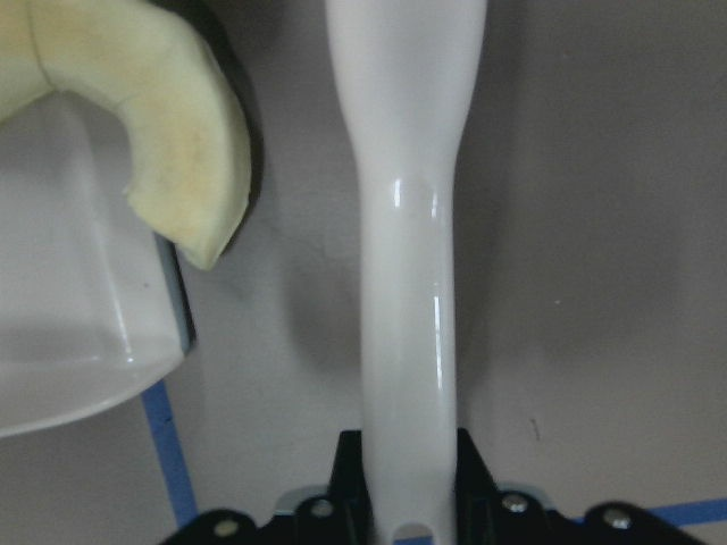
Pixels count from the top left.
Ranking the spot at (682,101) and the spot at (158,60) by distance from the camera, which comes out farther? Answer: spot at (682,101)
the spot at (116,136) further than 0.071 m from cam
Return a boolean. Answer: True
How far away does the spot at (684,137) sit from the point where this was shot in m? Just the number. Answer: 0.174
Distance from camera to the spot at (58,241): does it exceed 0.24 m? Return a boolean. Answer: False
